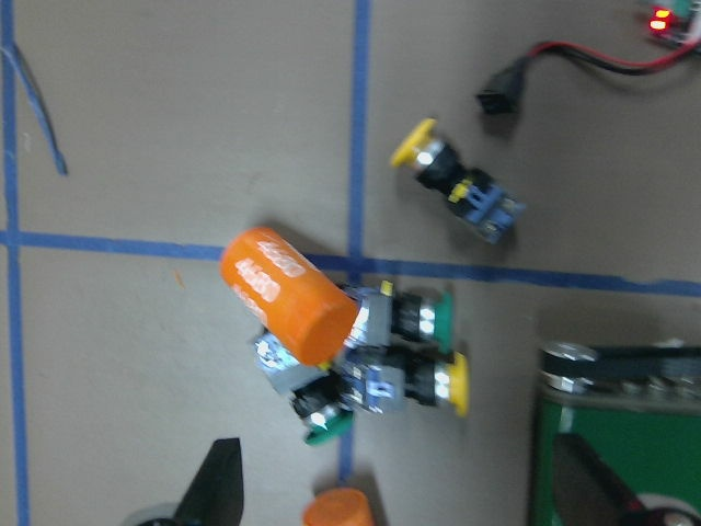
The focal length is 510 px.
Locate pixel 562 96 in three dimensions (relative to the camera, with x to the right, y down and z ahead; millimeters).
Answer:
(132, -106, 321)

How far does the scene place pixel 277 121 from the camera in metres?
0.34

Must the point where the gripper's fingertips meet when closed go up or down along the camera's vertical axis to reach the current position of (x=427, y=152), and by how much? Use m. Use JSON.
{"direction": "up", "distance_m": 0.124}

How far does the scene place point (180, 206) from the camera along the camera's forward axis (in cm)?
34.6

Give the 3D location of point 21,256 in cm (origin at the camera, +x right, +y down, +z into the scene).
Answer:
(-23.5, -0.6, 35.8)

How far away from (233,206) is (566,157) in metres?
0.22

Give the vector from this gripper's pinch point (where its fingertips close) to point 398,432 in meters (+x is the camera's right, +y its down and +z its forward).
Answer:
(0.019, 0.060, 0.196)

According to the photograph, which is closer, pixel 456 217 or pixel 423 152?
pixel 423 152

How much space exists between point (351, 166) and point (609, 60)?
0.571ft

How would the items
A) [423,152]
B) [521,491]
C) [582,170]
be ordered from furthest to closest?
1. [521,491]
2. [582,170]
3. [423,152]

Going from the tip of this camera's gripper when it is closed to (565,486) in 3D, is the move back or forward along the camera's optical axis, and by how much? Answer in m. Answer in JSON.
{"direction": "back", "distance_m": 0.026}

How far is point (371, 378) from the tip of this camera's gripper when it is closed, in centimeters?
15.7

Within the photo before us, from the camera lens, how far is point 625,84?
0.32m

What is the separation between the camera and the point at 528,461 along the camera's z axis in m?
0.35

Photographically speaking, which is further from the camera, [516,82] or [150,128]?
[150,128]

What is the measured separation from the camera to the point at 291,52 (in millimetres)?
329

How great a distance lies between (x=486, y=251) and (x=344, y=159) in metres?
0.11

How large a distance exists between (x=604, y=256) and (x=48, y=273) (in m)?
0.38

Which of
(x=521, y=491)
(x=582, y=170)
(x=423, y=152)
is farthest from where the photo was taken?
(x=521, y=491)

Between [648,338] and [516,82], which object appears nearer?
[516,82]

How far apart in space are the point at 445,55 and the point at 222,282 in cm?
20.9

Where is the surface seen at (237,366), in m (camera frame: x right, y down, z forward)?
(-0.082, 0.072, 0.358)

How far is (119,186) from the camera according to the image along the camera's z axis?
0.35m

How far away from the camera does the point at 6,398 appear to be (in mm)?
371

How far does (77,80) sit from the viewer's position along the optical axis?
1.117 feet

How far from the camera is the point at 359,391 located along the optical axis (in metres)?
0.32

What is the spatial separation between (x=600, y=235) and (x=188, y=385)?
0.978 feet
